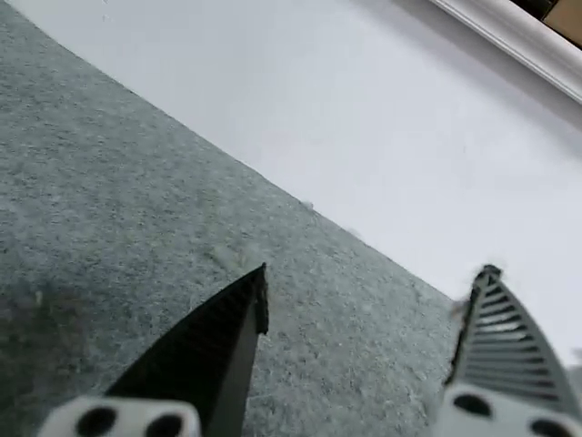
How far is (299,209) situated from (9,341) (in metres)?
0.302

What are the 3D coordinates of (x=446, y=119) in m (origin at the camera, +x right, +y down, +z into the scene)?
(0.152, -0.097, 0.399)

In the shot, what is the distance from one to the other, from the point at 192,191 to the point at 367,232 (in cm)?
20.6

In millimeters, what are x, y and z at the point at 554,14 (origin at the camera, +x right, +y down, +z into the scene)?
(211, -165, 327)

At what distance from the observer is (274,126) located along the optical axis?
1.450 ft

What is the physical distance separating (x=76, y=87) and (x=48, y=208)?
192 millimetres

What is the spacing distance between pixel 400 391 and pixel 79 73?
0.436 m

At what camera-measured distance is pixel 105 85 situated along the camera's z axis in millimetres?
445

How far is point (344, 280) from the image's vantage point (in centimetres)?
39.0

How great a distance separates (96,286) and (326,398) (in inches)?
6.32

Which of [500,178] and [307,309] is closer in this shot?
[307,309]

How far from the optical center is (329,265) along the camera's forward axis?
0.397 meters

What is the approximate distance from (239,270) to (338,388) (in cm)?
11.2

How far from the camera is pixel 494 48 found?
36.4 centimetres

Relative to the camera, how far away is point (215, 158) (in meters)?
0.442

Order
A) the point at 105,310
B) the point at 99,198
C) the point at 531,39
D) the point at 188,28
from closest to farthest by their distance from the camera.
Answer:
1. the point at 105,310
2. the point at 99,198
3. the point at 531,39
4. the point at 188,28

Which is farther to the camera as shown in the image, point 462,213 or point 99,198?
point 462,213

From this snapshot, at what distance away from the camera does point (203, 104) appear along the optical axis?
45.1 centimetres

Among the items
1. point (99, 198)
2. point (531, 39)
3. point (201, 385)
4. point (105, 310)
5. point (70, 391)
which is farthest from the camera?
point (531, 39)

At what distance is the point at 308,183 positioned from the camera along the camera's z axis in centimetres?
46.0

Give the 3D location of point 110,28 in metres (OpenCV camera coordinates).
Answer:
(-0.193, -0.205, 0.442)

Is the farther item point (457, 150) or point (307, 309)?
point (457, 150)

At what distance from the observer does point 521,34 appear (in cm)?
33.8
